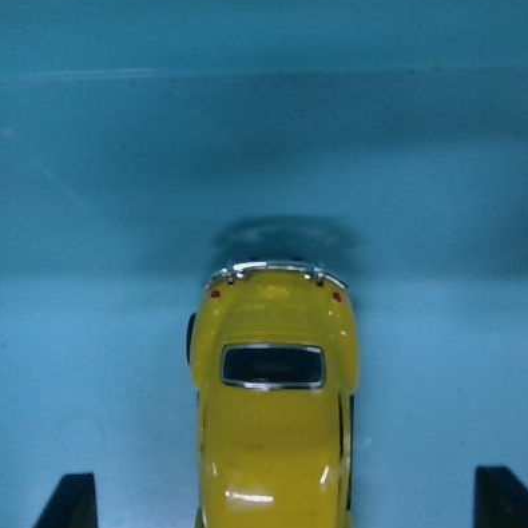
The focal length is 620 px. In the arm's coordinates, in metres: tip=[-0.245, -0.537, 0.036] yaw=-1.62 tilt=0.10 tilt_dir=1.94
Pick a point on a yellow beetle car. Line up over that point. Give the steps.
Yellow beetle car: pixel (276, 447)
Spot straight below the gripper: (282, 486)
Error right in the picture ~ -0.001 m
Error up in the picture ~ 0.010 m
Picture right, in the arm's axes = (cos(yaw), sin(yaw)) = (cos(-1.62), sin(-1.62)) = (-0.049, -0.999)
Picture up, in the arm's axes = (-sin(yaw), cos(yaw)) = (0.999, -0.049)
Move = error right * picture right + error up * picture up = -0.001 * (-0.049, -0.999) + 0.010 * (0.999, -0.049) = (0.010, 0.001) m
Goal = tip + move = (-0.245, -0.537) + (0.010, 0.001) = (-0.235, -0.536) m
Distance to move = sqrt(0.010**2 + 0.001**2) = 0.010 m
Already lined up (within 0.02 m)? 0.010 < 0.02, so yes
